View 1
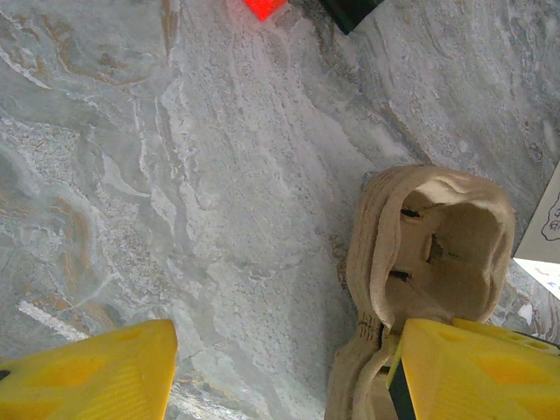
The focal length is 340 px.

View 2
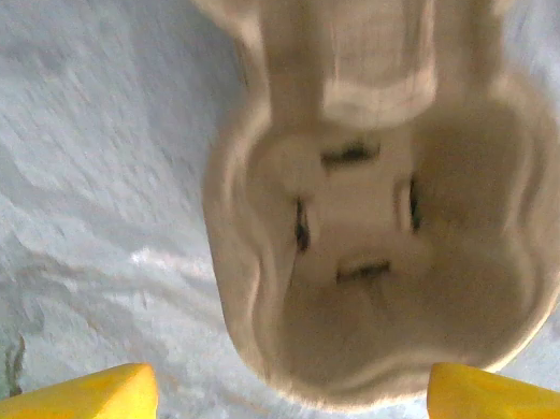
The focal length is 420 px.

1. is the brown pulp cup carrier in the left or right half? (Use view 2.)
right
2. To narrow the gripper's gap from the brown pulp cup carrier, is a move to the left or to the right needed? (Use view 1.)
right
